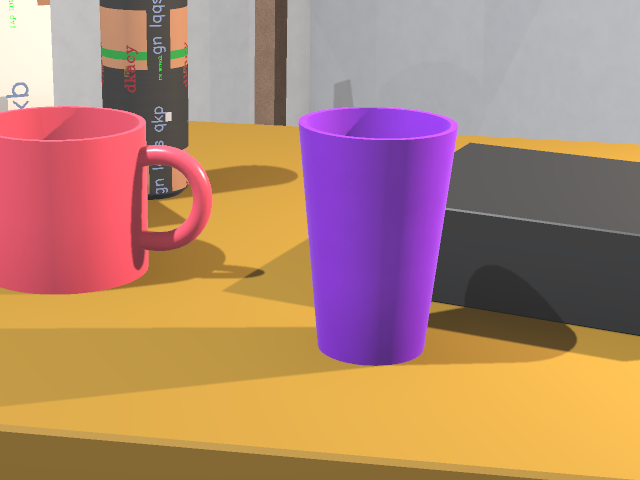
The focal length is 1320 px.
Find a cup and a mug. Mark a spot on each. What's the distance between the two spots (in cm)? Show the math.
Cup: at (374, 226), depth ≈ 54.4 cm
Mug: at (84, 199), depth ≈ 63.8 cm
Gap in the image plane ≈ 13.7 cm
Depth gap = 63.8 − 54.4 = 9.4 cm
Straight-line distance = √(gap in the image plane² + depth gap²) = √(13.7² + 9.4²) = 16.6 cm
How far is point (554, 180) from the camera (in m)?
0.69
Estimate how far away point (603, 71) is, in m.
3.60
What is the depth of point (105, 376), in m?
0.55
